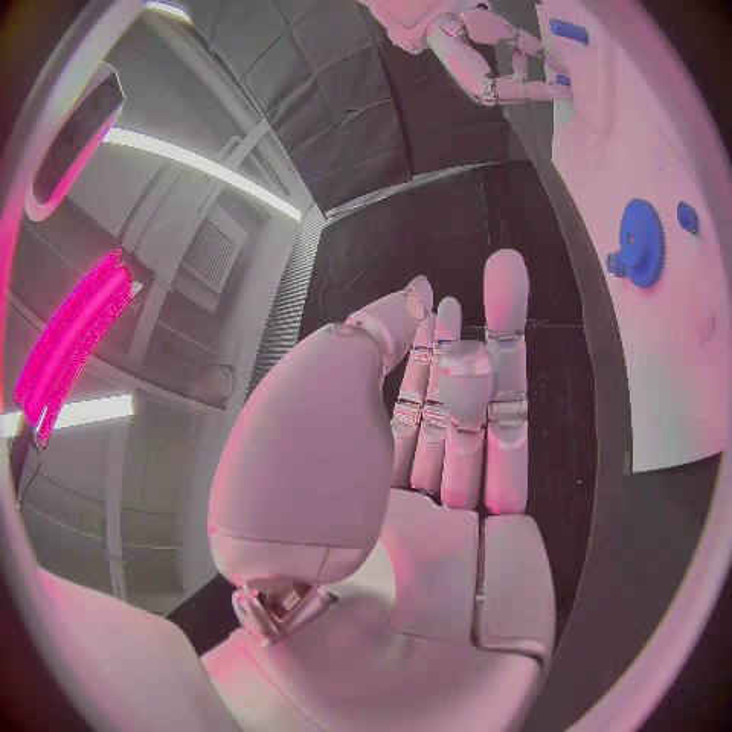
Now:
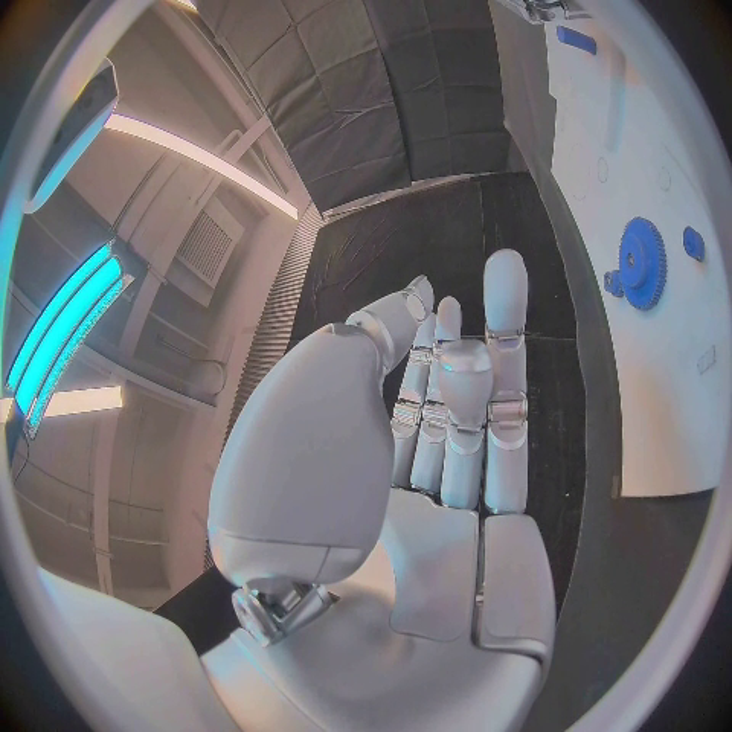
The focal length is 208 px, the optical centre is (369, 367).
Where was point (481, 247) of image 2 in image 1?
[484, 238]
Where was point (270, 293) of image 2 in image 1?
[276, 295]
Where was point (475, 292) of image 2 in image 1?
[478, 286]
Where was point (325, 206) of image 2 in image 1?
[327, 206]
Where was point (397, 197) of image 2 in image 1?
[399, 192]
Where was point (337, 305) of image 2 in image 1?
[343, 304]
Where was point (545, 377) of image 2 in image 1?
[553, 364]
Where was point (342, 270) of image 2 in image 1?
[347, 268]
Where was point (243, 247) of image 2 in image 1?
[247, 252]
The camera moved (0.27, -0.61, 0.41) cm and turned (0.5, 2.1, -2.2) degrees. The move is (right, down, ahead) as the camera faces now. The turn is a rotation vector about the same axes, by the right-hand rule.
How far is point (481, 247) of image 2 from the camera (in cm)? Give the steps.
Same point in image 1: (484, 238)
Lens distortion: too large to triangulate
Estimated depth ≈ 74.4 cm
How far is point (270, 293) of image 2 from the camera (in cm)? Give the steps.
Same point in image 1: (276, 295)
Lens distortion: too large to triangulate
Estimated depth ≈ 135.6 cm
